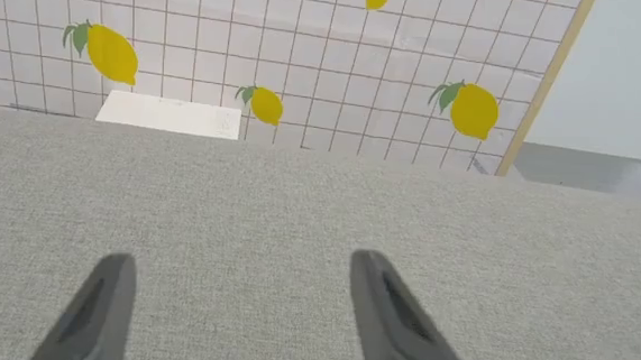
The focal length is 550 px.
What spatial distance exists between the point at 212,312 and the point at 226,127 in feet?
2.123

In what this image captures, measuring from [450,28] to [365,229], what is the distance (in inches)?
24.66

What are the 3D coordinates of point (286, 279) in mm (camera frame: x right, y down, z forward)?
(-17, 51, 281)

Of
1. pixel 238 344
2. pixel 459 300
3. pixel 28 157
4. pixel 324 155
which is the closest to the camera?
pixel 238 344

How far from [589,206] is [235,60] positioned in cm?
59.0

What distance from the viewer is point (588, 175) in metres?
1.270

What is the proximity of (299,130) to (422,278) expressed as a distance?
0.670 m

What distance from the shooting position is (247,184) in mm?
355

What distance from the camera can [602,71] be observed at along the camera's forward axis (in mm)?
1143

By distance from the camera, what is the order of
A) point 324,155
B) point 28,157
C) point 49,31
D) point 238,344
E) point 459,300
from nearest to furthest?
1. point 238,344
2. point 459,300
3. point 28,157
4. point 324,155
5. point 49,31

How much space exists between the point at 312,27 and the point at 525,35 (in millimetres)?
320

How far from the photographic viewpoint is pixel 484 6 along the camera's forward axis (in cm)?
87.2

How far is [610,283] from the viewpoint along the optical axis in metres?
0.348

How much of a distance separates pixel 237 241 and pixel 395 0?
25.47 inches

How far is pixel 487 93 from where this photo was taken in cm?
95.1

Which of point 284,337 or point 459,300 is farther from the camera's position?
point 459,300

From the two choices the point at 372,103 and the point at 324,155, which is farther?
the point at 372,103

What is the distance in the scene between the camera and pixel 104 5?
31.81 inches

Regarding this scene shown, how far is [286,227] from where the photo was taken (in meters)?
0.320

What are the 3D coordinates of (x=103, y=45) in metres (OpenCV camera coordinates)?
(-0.343, -0.218, 0.843)

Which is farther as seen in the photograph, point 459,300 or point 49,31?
point 49,31

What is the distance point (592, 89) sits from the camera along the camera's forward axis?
3.813 feet

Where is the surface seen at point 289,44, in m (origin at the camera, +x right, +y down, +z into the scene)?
(-0.052, -0.212, 0.874)
